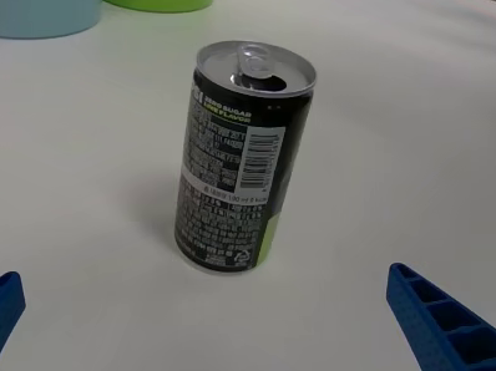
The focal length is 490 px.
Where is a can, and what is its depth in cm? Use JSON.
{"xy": [244, 162], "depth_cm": 20.5}
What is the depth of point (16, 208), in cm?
26.8
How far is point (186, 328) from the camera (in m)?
0.215
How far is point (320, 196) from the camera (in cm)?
30.7
